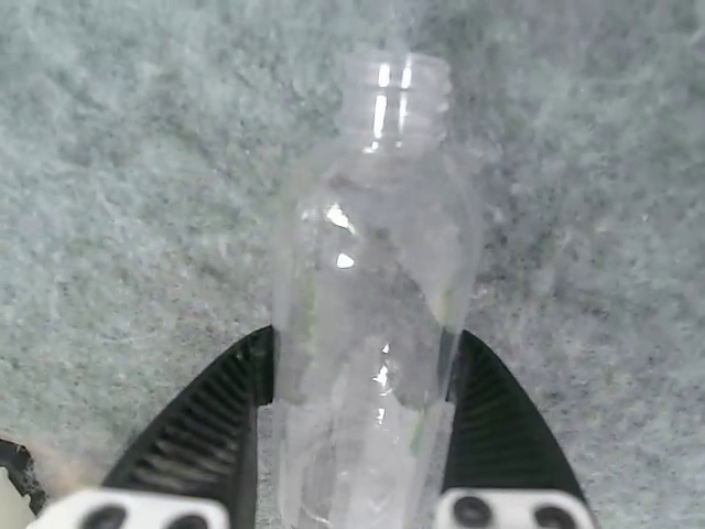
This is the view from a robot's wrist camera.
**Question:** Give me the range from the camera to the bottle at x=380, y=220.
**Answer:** 11.4 cm

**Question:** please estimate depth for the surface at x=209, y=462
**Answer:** 8.8 cm

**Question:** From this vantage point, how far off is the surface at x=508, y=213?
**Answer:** 12.2 cm

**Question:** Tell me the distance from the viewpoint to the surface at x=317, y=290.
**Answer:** 12.3 cm

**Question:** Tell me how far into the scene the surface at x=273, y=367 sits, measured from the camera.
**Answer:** 12.5 cm

